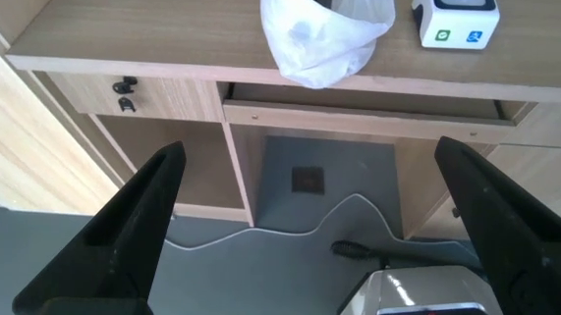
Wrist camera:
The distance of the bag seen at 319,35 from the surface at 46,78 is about 486 mm.
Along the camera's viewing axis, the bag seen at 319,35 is 397 mm out.
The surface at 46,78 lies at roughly 563 mm from the camera.
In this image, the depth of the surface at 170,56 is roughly 493 mm.
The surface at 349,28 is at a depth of 412 mm.
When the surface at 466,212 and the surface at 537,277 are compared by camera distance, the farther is the surface at 466,212.
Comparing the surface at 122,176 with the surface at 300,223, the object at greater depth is the surface at 300,223.
